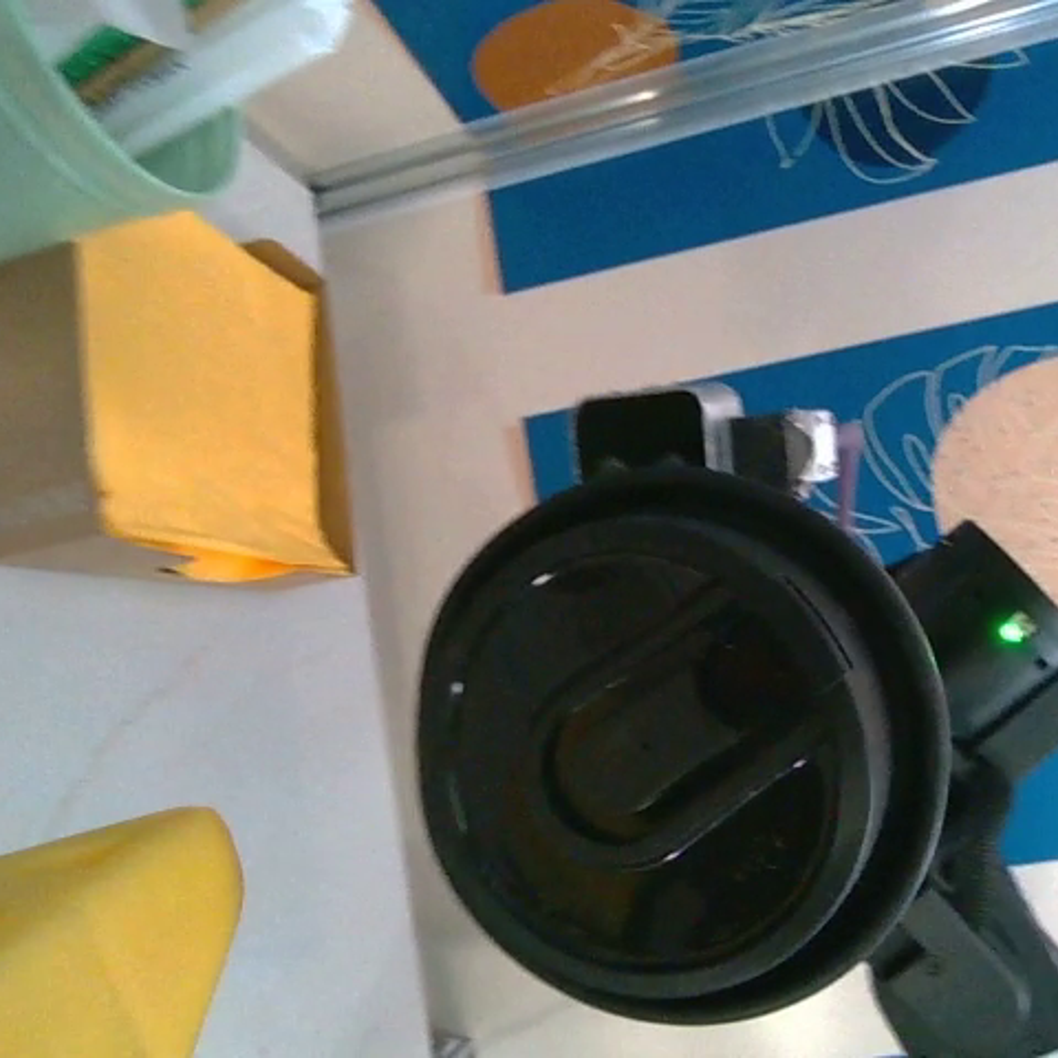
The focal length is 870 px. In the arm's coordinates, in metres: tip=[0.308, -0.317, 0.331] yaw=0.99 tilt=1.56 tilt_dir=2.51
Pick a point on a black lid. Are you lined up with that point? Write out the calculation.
Black lid: pixel (664, 759)
Spot straight below the gripper: left of the image
Offset right in the image ≈ 0.014 m
Offset up in the image ≈ 0.030 m
Image right, in the arm's axes = (cos(yaw), sin(yaw)) = (cos(0.99), sin(0.99)) = (0.549, 0.836)
Image up, in the arm's axes = (-sin(yaw), cos(yaw)) = (-0.836, 0.549)
Move = offset right × image right + offset up × image up = 0.014 × (0.549, 0.836) + 0.030 × (-0.836, 0.549) = (-0.017, 0.028) m
New position = tip + move = (0.308, -0.317) + (-0.017, 0.028) = (0.291, -0.289) m
Distance to move = √((-0.017)² + 0.028²) = 0.033 m
Lined up (within 0.02 m)? 0.033 ≥ 0.02, so no
